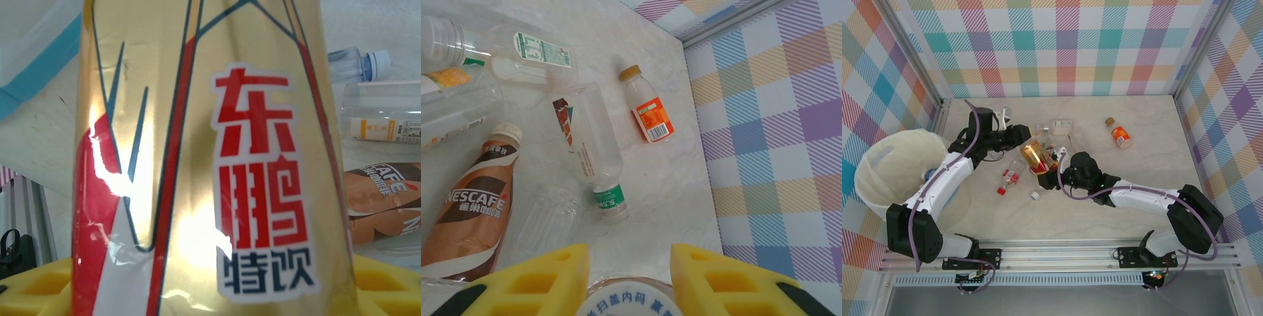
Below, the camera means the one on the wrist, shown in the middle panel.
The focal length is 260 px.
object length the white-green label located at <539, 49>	7 centimeters
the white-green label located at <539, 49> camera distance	30 centimeters
